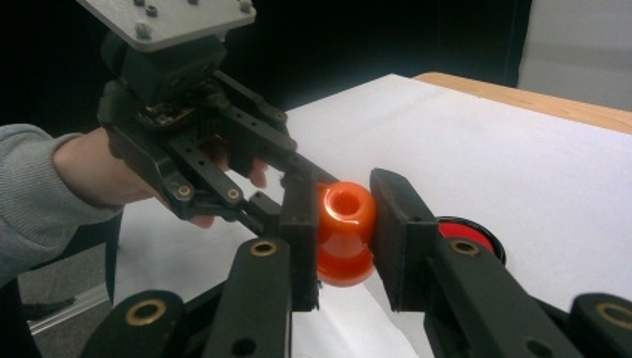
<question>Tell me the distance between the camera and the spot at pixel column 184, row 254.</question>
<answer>0.298 metres</answer>
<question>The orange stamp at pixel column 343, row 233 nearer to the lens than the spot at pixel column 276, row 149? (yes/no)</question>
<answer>yes</answer>
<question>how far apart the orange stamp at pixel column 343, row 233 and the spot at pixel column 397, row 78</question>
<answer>0.557 metres</answer>
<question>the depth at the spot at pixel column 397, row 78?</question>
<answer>0.592 metres</answer>
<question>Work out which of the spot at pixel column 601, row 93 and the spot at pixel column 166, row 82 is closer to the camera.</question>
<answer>the spot at pixel column 166, row 82</answer>
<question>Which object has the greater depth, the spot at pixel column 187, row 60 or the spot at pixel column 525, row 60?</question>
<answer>the spot at pixel column 525, row 60</answer>
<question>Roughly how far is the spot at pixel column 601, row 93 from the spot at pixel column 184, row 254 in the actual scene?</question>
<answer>1.742 metres</answer>
